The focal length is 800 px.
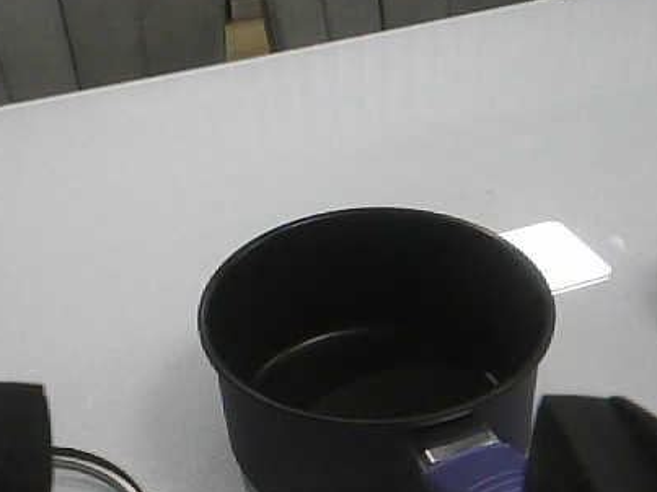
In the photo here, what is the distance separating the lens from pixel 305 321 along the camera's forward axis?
1.574 feet

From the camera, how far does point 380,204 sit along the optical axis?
0.632 metres

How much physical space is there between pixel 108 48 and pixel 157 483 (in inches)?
40.49

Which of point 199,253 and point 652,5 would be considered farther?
point 652,5

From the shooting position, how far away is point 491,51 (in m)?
0.890

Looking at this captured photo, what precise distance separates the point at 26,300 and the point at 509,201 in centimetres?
36.5

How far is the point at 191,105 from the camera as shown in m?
0.822

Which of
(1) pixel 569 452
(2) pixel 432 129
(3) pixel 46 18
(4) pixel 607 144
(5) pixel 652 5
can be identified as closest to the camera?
(1) pixel 569 452

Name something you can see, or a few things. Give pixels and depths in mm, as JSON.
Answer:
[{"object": "pot", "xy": [375, 359], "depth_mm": 472}]

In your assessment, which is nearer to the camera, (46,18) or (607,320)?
(607,320)

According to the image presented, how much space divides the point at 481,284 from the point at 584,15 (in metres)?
0.637

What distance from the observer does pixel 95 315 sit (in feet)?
1.745

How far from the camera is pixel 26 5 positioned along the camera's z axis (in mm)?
1236

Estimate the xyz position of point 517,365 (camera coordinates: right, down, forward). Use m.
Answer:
(0.095, 0.060, 0.406)

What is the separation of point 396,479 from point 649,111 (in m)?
0.524

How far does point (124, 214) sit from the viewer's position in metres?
0.645

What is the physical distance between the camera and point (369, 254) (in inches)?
18.09

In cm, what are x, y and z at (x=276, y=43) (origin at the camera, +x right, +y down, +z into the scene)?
(-8.3, -32.3, 127.6)
